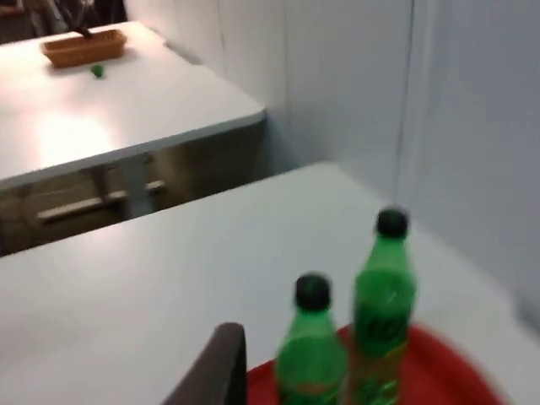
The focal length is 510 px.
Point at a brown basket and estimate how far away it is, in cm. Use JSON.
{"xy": [83, 47], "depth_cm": 180.3}
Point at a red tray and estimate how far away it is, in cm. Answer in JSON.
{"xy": [447, 371], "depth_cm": 61.6}
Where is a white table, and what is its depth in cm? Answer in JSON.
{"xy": [170, 279], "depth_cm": 80.1}
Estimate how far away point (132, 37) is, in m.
2.139
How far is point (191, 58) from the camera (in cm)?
184.9
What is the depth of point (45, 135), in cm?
130.4
